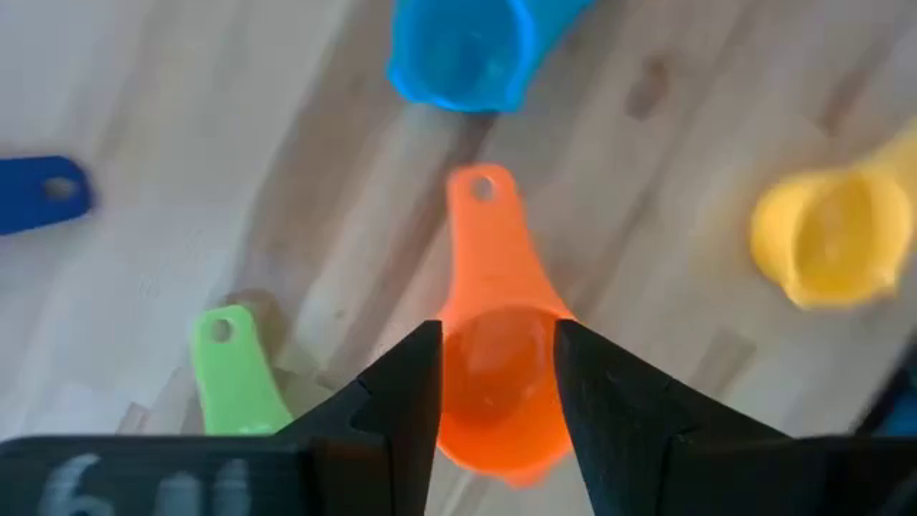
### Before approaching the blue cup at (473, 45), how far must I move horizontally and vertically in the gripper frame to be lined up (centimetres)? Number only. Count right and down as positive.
[-0.5, -7.7]

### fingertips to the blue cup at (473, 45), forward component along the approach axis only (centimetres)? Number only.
14.5

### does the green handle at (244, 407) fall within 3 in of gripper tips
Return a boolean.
False

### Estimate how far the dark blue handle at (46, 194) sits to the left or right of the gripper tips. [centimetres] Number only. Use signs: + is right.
-19.7

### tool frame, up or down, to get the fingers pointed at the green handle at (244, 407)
down

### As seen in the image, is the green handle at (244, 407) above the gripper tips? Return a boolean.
False

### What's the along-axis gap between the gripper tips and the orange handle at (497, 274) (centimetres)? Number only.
8.8

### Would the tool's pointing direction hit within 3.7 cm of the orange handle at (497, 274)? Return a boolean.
True

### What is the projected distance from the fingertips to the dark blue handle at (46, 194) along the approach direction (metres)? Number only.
0.107

